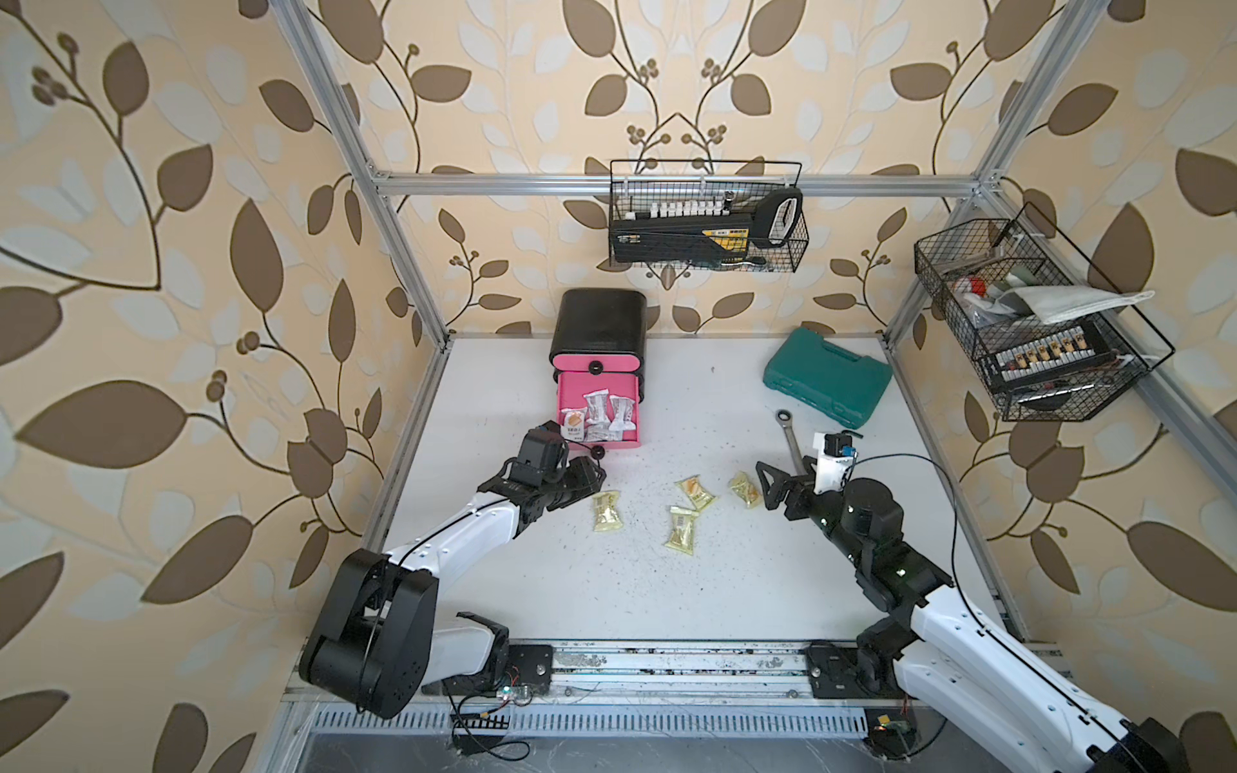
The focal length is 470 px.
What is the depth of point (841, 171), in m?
0.922
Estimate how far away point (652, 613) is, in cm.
81.6
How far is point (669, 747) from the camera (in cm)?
69.6
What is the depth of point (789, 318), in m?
1.226
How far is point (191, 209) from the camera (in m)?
0.585
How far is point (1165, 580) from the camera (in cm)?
62.5
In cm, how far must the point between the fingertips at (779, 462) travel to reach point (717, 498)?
18.0
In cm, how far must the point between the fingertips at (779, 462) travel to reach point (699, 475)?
21.1
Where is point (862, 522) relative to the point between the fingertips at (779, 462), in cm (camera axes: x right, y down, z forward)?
4.4, 4.1, -20.3
